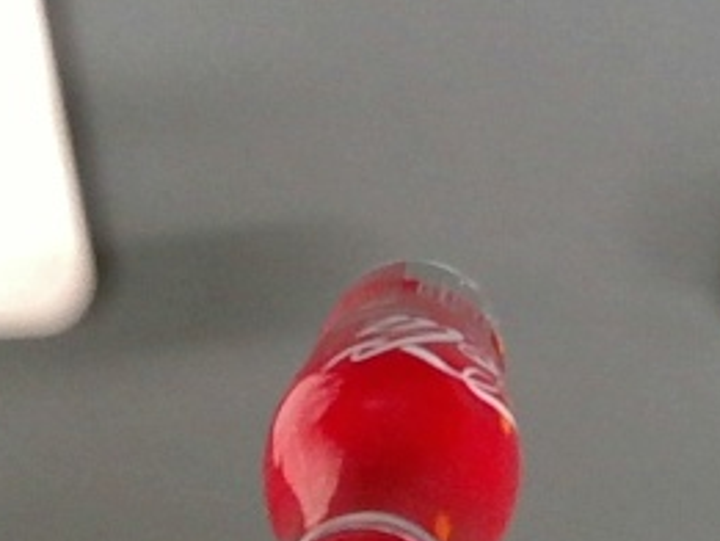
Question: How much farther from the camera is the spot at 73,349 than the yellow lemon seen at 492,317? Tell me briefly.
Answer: No yellow lemon in view, so I can't say.

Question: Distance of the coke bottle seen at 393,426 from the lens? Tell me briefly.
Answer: Somewhere near 19.1 centimetres.

